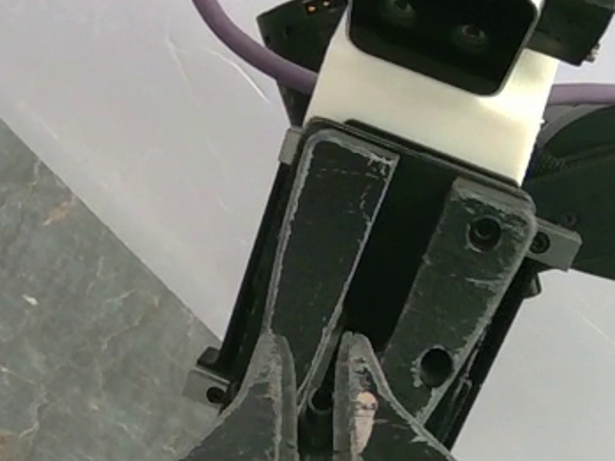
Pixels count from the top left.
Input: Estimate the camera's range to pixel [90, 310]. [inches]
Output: 21.1
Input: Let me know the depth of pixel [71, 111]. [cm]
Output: 66.8
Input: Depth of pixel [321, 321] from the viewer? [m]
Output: 0.175
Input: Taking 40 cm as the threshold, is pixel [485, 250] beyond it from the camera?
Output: no
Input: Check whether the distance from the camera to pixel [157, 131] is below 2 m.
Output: yes
